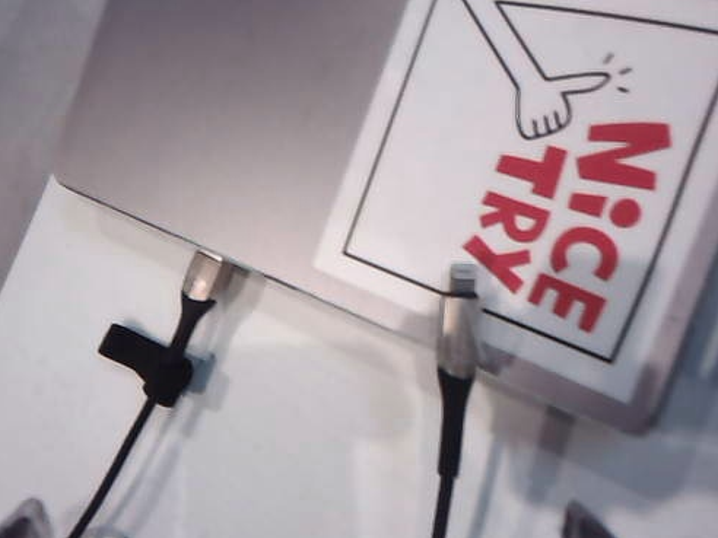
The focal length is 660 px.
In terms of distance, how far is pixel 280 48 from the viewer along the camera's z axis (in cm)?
20.8

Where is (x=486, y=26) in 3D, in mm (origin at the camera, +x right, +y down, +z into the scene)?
(33, -63, 174)

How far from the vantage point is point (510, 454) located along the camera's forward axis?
0.174m

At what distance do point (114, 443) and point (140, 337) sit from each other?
0.042 metres

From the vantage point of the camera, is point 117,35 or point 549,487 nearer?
point 549,487

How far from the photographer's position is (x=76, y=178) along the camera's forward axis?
0.248 m

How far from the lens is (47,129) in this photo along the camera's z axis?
57.09 inches

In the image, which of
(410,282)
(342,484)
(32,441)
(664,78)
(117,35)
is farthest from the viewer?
(32,441)

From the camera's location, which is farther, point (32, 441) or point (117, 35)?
point (32, 441)

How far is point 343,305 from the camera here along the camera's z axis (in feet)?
0.601

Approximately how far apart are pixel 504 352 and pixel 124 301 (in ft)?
0.524

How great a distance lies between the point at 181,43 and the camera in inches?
9.07

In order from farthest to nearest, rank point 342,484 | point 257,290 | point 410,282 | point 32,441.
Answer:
point 32,441 > point 257,290 > point 342,484 > point 410,282

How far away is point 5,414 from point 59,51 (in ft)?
4.591

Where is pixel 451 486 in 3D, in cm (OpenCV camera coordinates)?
(2.2, 5.2, 16.0)

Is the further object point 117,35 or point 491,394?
point 117,35

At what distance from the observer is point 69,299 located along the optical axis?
0.896 ft

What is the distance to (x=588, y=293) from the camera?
151 millimetres

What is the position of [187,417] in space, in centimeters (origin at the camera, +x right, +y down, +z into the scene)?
(-6.0, 5.2, 23.3)

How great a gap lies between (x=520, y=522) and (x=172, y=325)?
0.138m

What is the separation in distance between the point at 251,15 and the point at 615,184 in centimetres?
13.0

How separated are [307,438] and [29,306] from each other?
0.497 feet

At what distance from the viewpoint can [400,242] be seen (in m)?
0.177
